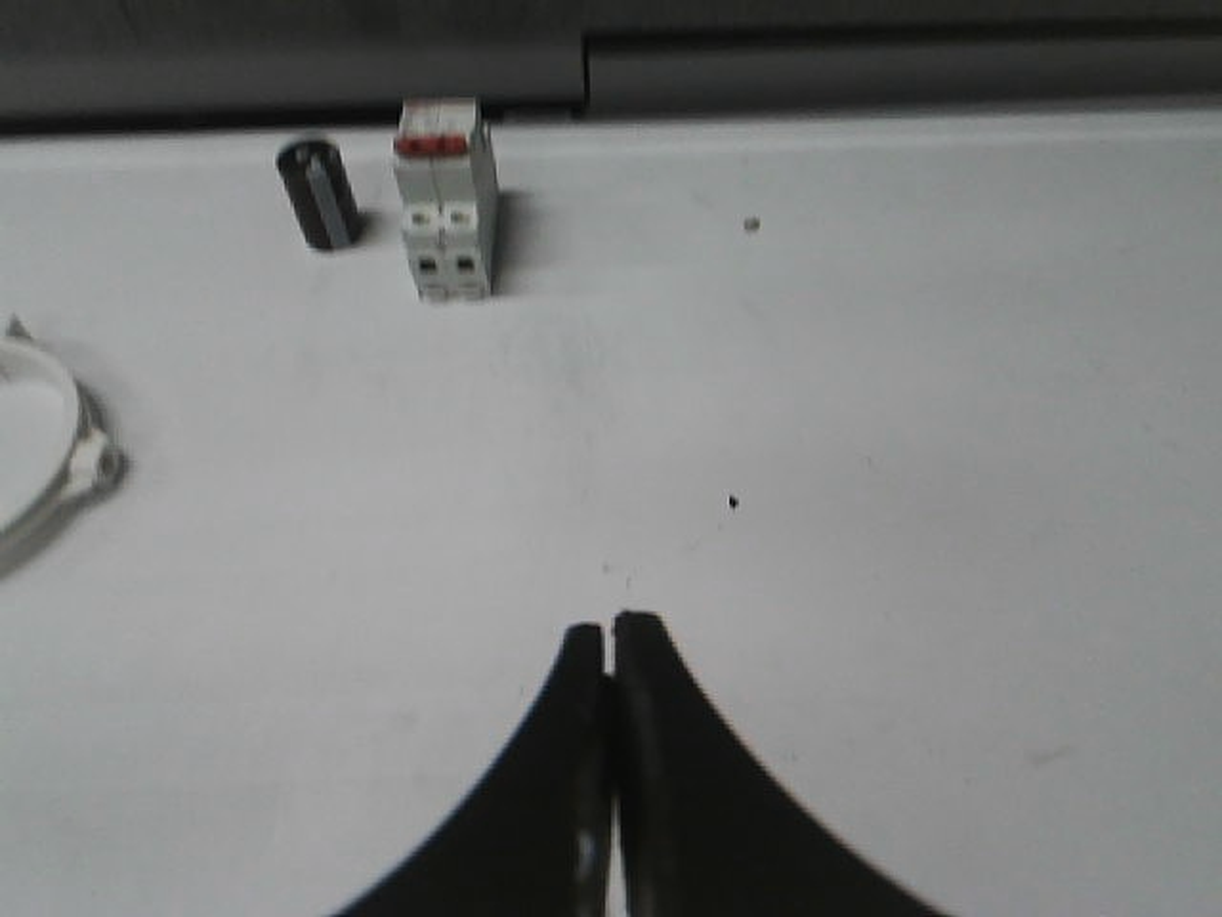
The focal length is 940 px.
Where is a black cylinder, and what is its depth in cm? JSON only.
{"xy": [312, 170], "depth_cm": 45.0}
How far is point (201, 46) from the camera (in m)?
0.501
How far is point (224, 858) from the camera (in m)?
0.303
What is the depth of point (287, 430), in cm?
41.3
